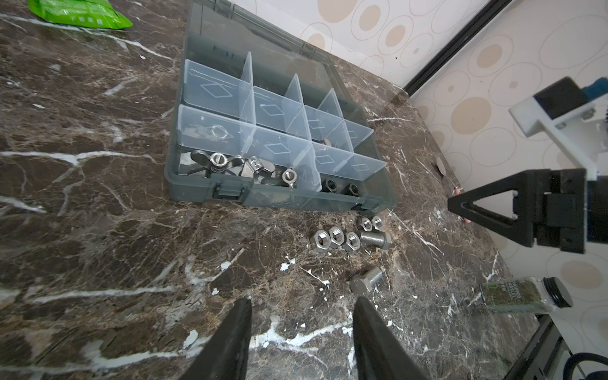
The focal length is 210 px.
Suppose the picture is drawn on a screen starting at its bottom row. Which shows up first, the black screw at (328,184) or the green packet at (89,13)? The black screw
If a tool sits on the right side of the shiny silver hex-head bolt at (364,282) in the camera's view and pushes it sideways, will the shiny silver hex-head bolt at (364,282) move away from the gripper? No
If a divider is placed between the black screw at (328,184) and the green packet at (89,13), on which side of it in the image does the green packet at (89,13) end up, left or right? Left
